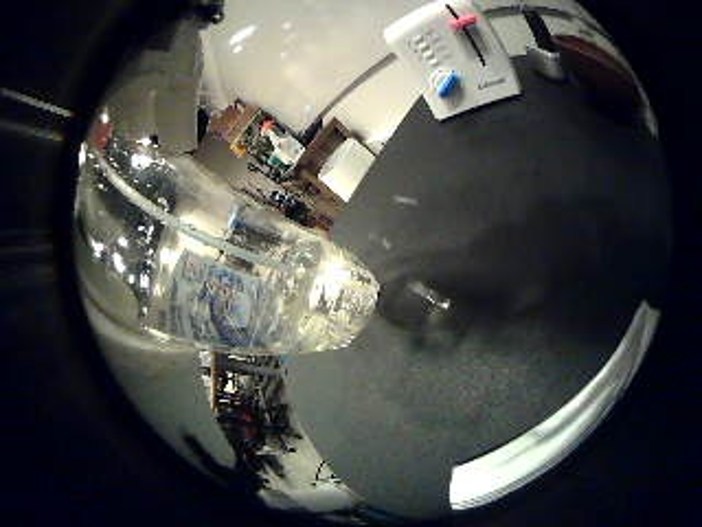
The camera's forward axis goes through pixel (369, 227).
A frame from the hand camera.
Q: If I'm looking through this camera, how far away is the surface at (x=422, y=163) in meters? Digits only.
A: 0.245
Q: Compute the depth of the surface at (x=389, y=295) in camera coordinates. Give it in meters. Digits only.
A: 0.173
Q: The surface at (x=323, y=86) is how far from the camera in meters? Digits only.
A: 0.745
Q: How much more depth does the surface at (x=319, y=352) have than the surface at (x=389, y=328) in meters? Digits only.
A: 0.041
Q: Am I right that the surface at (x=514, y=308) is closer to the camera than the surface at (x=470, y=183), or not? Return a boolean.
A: true
